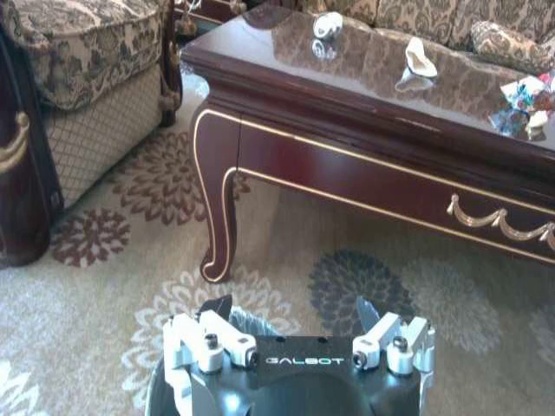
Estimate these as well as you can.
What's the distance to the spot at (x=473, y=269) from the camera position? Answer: 110.5 cm.
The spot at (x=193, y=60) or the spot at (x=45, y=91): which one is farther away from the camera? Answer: The spot at (x=45, y=91).
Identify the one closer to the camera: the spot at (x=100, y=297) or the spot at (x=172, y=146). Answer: The spot at (x=100, y=297).
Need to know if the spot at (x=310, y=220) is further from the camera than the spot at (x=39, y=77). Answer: Yes.
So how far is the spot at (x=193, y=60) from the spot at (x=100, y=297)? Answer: 55.1 cm.
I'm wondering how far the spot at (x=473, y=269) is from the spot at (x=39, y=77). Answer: 148.4 cm.
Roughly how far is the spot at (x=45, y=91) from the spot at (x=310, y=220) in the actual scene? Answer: 87.4 cm.
